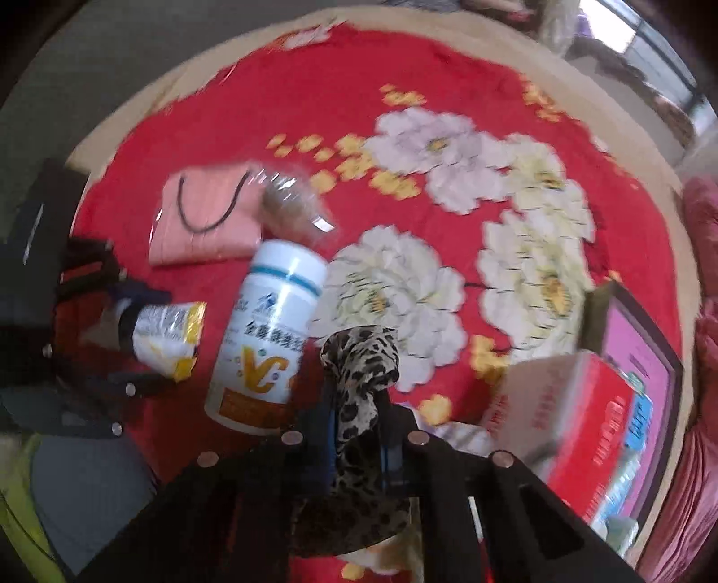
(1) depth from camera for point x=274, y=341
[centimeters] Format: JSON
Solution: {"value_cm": 14.0}
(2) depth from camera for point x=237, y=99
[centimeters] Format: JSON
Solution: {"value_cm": 25.4}
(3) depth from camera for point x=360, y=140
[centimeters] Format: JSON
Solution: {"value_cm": 23.9}
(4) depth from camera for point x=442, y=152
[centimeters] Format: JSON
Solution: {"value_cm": 24.2}
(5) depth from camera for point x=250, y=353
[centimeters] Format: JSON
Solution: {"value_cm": 13.5}
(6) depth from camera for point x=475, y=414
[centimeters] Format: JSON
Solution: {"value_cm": 16.9}
